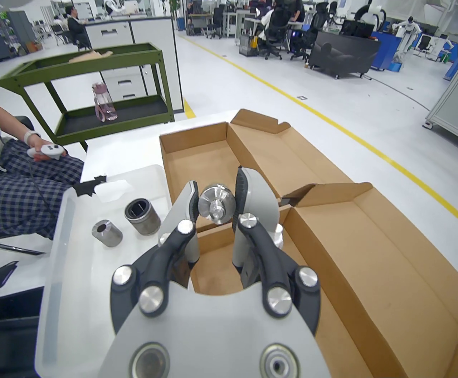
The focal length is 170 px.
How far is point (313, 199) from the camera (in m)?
0.331
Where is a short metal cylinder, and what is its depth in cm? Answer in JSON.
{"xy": [108, 232], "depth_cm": 32.4}
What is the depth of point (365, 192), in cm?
40.5
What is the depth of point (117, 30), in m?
1.341
